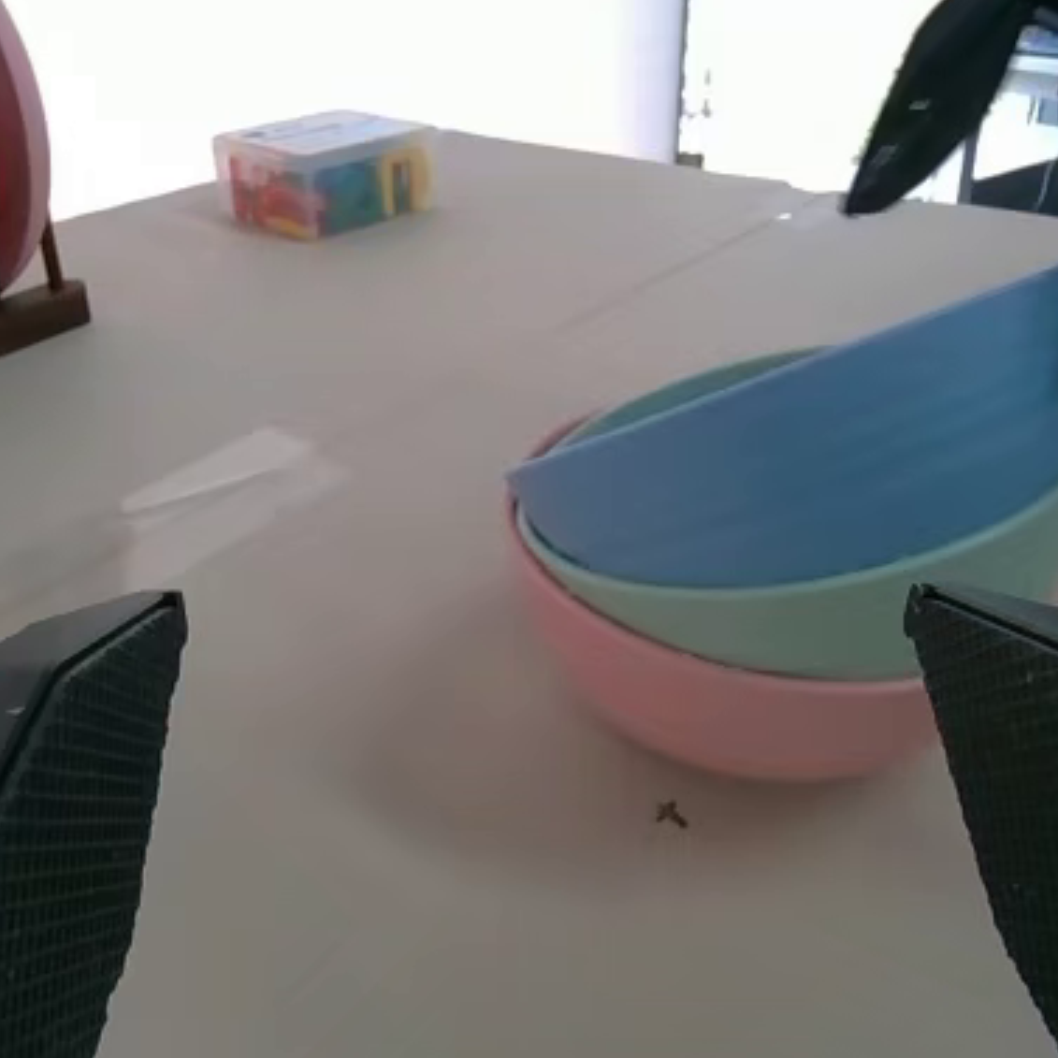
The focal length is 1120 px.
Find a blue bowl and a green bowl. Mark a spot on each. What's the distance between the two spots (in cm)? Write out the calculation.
Blue bowl: at (820, 456), depth ≈ 21.3 cm
Green bowl: at (815, 627), depth ≈ 22.3 cm
Difference across the image ≈ 3.4 cm
Depth difference = 22.3 - 21.3 = 1.0 cm
Total distance = √(difference across the image² + depth difference²) = √(3.4² + 1.0²) = 3.5 cm
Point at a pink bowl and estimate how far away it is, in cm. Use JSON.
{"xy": [694, 708], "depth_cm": 24.4}
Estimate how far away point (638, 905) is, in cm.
24.0
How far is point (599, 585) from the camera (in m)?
0.245
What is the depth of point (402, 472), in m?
0.424
